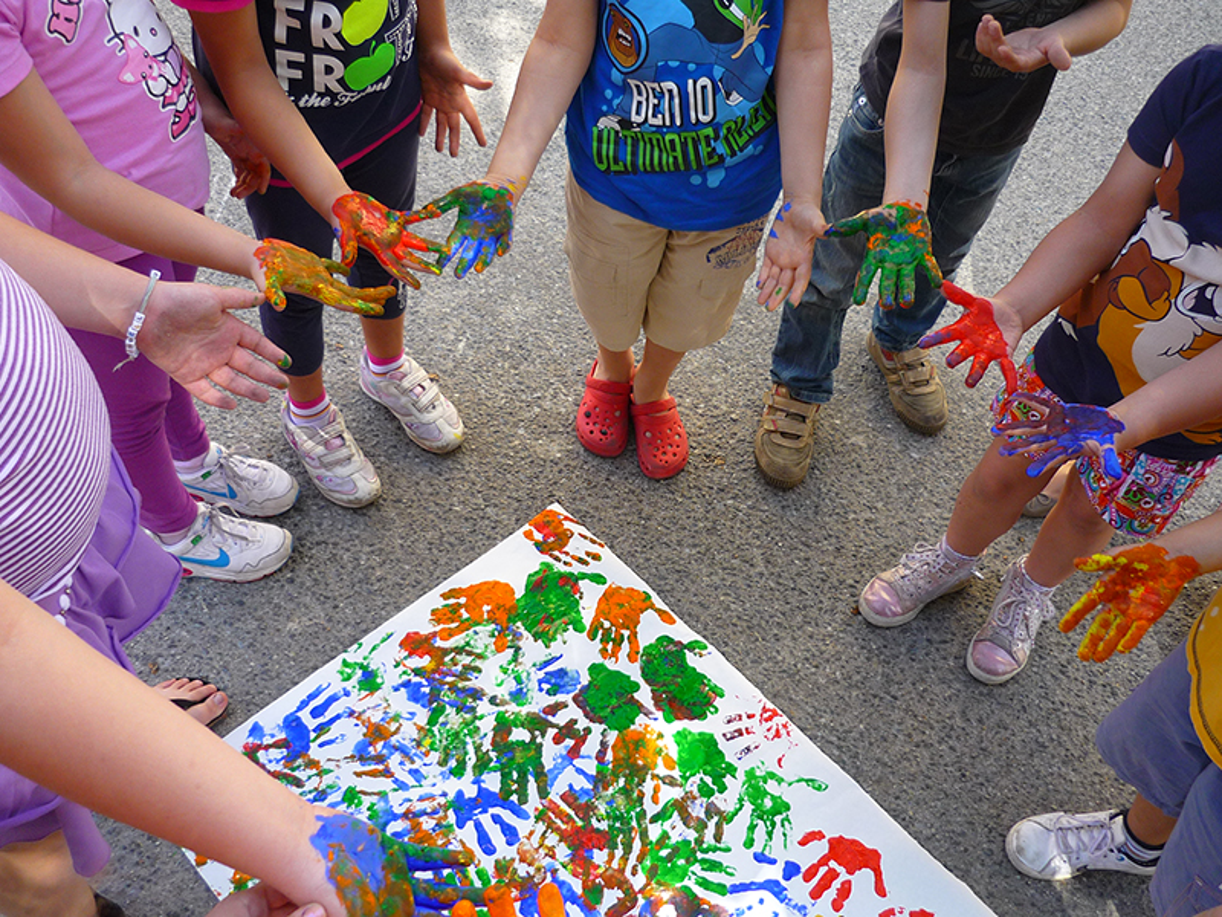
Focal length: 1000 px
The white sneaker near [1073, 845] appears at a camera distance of 121 cm.
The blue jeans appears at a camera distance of 141 cm.
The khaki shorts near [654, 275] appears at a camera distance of 135 cm.
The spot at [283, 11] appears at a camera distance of 106 cm.
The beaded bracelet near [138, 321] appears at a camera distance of 92 cm.
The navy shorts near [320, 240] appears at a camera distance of 127 cm.
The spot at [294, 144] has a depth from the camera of 109 cm.
